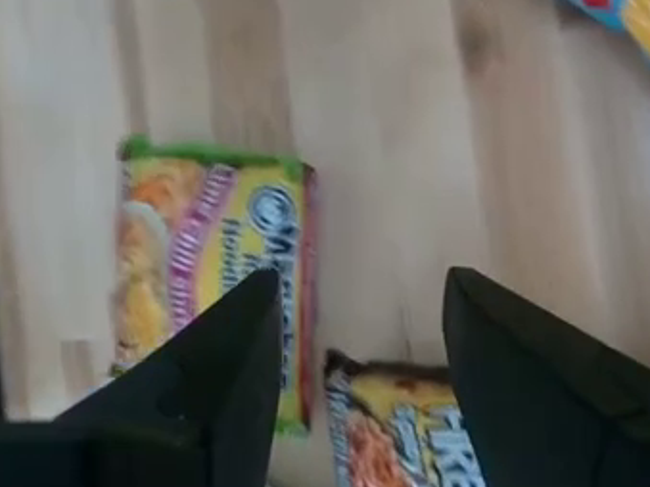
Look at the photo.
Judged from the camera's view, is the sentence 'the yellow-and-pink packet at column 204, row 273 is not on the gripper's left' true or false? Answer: False.
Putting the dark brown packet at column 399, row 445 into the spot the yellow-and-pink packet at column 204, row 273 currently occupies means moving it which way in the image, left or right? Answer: Left.
